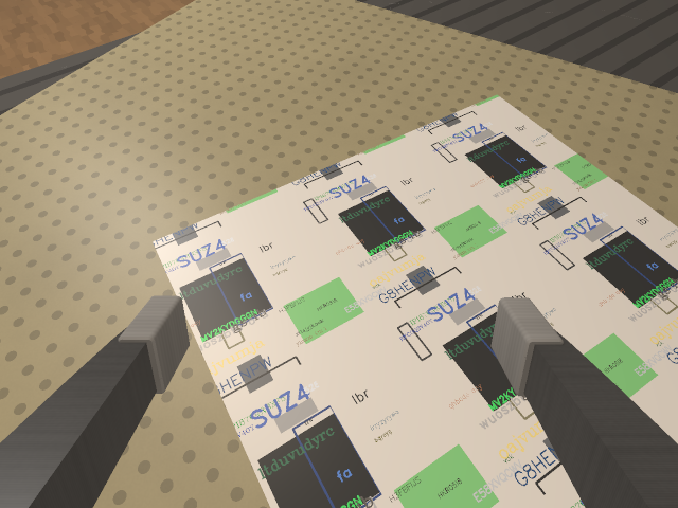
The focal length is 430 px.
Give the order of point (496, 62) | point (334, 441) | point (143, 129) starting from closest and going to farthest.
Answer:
point (334, 441)
point (143, 129)
point (496, 62)

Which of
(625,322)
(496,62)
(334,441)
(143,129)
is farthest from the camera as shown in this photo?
(496,62)

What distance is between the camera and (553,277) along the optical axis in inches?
7.25

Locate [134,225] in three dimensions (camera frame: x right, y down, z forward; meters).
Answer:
(-0.096, -0.013, 0.203)

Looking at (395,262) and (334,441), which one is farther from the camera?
(395,262)

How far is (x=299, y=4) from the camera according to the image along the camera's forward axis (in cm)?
32.5

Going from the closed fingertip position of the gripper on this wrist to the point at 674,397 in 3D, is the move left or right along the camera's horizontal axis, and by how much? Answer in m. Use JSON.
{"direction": "right", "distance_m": 0.120}

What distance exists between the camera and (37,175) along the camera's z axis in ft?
0.732

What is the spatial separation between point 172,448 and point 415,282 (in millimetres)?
111

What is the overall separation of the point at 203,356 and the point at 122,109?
170 mm

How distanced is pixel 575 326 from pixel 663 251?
0.062 meters

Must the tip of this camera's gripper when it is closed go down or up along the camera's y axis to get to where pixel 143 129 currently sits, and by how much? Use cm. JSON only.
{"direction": "up", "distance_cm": 8.9}

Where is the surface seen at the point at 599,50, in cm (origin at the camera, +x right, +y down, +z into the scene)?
(17.3, -13.5, 28.7)

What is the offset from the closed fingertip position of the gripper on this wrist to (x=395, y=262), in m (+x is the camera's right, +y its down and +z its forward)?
(0.024, -0.015, 0.069)

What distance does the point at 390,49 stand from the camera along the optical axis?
0.948ft

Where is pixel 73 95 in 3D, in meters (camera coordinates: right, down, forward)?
(-0.161, -0.096, 0.262)

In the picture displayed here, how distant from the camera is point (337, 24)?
308mm

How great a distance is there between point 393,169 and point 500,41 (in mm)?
148

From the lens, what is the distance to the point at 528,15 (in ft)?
1.031

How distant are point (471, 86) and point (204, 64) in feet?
0.559

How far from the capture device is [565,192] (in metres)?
0.213

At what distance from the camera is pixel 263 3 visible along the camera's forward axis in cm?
32.7

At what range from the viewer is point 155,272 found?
0.188 meters

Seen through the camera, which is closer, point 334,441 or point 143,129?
point 334,441

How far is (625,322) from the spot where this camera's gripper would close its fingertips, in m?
0.125

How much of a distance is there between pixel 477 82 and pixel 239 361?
0.713 feet
